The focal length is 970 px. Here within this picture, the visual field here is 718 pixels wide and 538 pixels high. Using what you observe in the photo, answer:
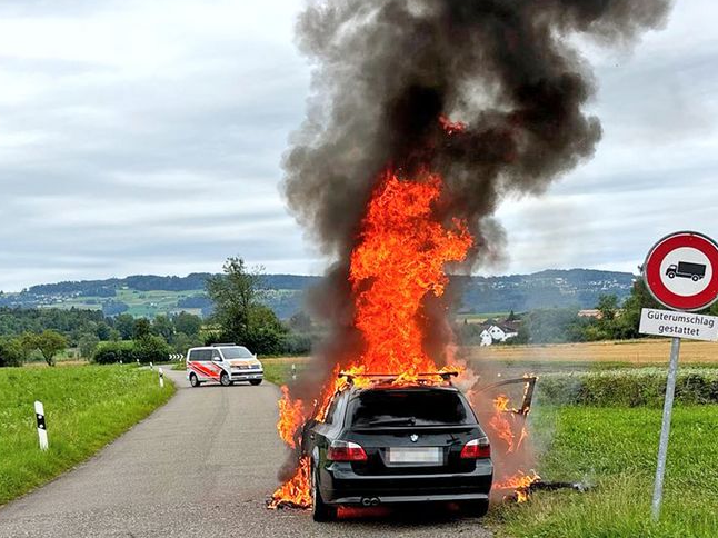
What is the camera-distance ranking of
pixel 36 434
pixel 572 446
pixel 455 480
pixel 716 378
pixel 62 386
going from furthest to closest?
pixel 62 386
pixel 716 378
pixel 36 434
pixel 572 446
pixel 455 480

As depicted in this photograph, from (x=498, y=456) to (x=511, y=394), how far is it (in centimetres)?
106

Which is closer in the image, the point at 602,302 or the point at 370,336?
the point at 370,336

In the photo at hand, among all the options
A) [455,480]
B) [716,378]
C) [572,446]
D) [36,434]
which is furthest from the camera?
[716,378]

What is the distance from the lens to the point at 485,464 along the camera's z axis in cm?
922

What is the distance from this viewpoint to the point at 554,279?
15042 millimetres

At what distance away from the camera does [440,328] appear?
13.1 m

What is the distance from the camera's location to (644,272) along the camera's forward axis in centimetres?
780

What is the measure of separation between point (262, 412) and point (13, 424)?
614cm

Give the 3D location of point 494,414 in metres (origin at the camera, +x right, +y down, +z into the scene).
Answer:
(1.68, 1.80, 11.96)

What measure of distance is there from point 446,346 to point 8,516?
18.8 feet

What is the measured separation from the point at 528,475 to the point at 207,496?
3.84 m

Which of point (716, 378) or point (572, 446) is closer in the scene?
point (572, 446)

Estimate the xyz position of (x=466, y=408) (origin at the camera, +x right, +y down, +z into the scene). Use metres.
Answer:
(1.07, 1.39, 9.59)

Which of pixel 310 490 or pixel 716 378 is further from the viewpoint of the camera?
pixel 716 378

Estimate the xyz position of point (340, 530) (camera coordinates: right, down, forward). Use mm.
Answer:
(-168, 2474, 9198)

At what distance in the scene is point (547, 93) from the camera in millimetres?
13423

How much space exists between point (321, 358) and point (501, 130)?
13.4 feet

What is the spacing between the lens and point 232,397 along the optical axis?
108 feet

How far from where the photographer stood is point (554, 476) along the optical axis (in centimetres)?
1157

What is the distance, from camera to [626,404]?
79.6ft

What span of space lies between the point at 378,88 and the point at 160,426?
40.6 ft

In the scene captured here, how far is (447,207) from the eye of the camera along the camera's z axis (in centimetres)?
1329
